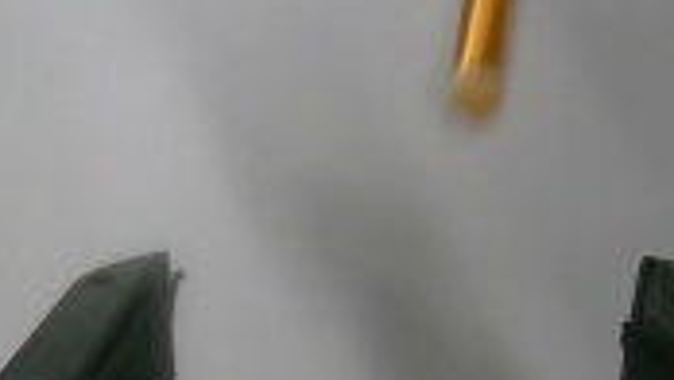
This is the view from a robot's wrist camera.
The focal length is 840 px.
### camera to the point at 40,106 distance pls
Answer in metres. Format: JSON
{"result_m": 0.155}

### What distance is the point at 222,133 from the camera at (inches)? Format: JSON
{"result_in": 6.0}

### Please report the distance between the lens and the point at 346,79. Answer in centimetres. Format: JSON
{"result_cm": 15.1}

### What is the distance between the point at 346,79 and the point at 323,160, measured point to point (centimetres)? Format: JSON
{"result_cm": 1.5}

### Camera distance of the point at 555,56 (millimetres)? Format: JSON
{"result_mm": 149}

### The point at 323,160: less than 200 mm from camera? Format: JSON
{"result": true}

